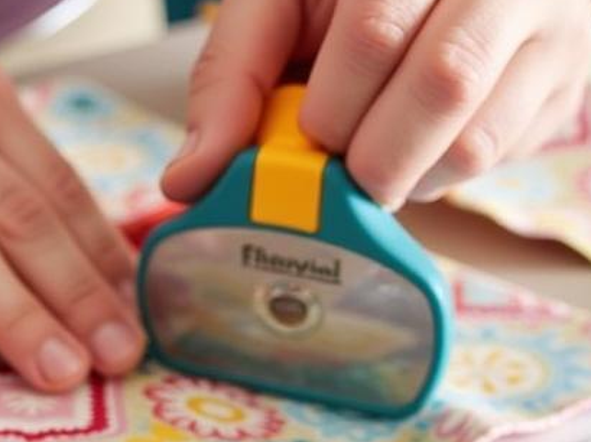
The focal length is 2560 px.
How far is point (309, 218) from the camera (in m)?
0.618
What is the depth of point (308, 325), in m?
0.627
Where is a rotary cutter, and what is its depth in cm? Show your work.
Position in the image: (296, 283)
Endpoints: (184, 211), (439, 374)
Apparent span = √((439 − 184)² + (374 − 211)²) = 303 px
Actual span ≈ 7.4 cm
Distance = focal length × actual span / apparent span = 2560 × 7.4 / 303 = 62.5 cm
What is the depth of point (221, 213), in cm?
62.8
